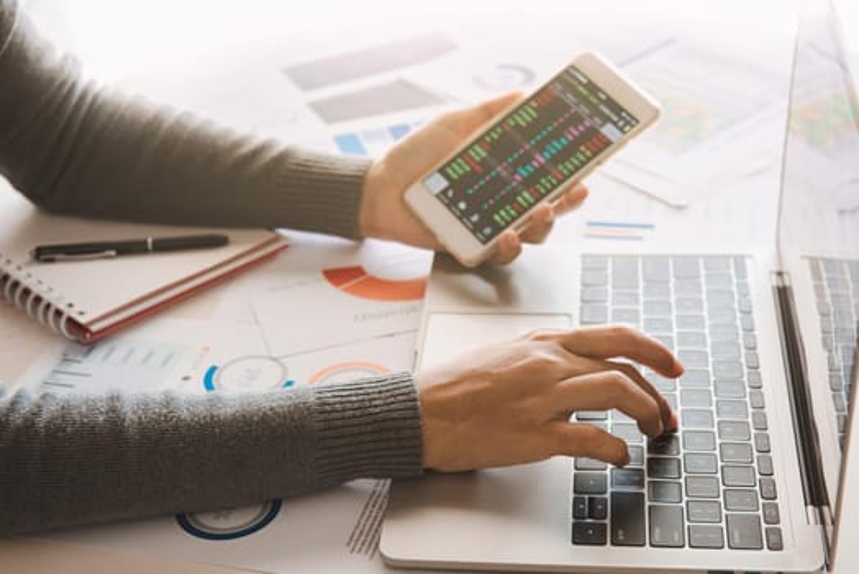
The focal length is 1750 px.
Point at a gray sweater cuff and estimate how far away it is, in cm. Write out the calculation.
Location: (368, 430)
Endpoints: (317, 456), (417, 404)
Span in pixels = √((417 − 317)² + (456 − 404)²) = 113 px
Actual span ≈ 8.0 cm
Depth = focal length × actual span / span in pixels = 1750 × 8.0 / 113 = 123.9 cm
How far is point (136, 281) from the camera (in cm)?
143.7
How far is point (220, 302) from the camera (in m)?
1.438
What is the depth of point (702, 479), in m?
1.236
